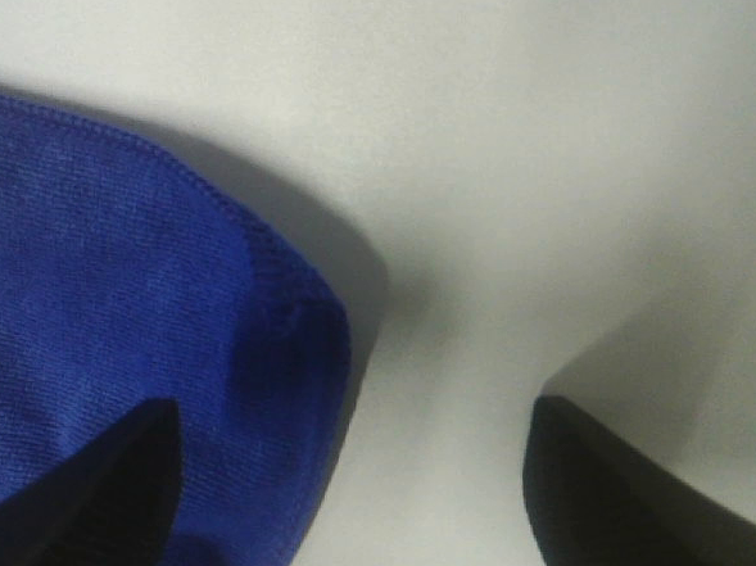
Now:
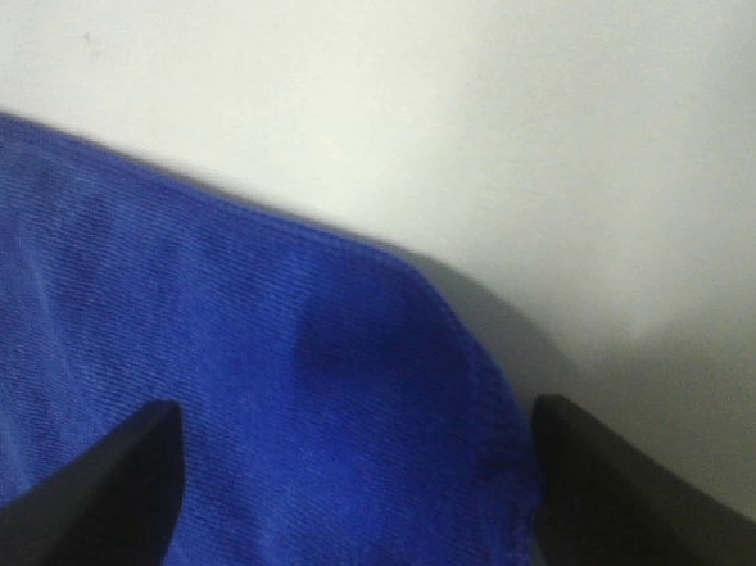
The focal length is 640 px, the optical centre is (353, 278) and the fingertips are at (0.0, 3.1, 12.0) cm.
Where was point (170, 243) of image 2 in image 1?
out of view
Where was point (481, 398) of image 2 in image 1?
[257, 262]
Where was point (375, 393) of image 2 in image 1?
[155, 274]
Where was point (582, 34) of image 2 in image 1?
out of view
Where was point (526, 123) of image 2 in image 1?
out of view
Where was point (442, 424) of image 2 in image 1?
[222, 296]
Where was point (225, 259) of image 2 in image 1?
out of view
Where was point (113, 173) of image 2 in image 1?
out of view
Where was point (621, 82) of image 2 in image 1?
out of view
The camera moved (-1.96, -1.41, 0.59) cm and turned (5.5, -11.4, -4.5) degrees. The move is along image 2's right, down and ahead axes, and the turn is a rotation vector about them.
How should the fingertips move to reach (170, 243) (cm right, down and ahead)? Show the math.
Match in image 1: out of view, so can't triangulate
Estimated depth ≈ 16.2 cm
Right of the camera = (x - centre x) * depth / focal length = (170 - 353) * 16.2 / 640 = -4.6 cm
Down from the camera = (y - centre y) * depth / focal length = (243 - 278) * 16.2 / 640 = -0.9 cm
From the fingertips = (right, down, depth) - fingertips = (-4.6, -0.9, 16.2) - (0.0, 3.1, 12.0) = (-4.6, -4.0, 4.2) cm
If I closed now, would that point be between the fingertips? no
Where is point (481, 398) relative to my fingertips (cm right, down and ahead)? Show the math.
Match in image 1: (257, 262)
Lens distortion: small
Corrected for the turn = (257, 262) rotated by (-5.5, 11.4, 4.5) degrees = (384, 321)
Disparity in x = 384 - 481 = -97 px
Pixels from centre = 384 - 353 = 31 px
Depth = (focal length * move right - pixels from centre * move ahead) / disparity = (640 * (-1.96) - 31 * 0.59) / (-97) = (-1254.4 - 18.29) / (-97) = -1272.69 / (-97) = 13.1 cm
Right of the camera = (x - centre x) * depth / focal length = (481 - 353) * 13.1 / 640 = 2.6 cm
Down from the camera = (y - centre y) * depth / focal length = (398 - 278) * 13.1 / 640 = 2.5 cm
From the fingertips = (right, down, depth) - fingertips = (2.6, 2.5, 13.1) - (0.0, 3.1, 12.0) = (2.6, -0.6, 1.1) cm
If I closed now, would that point be between the fingertips? maybe
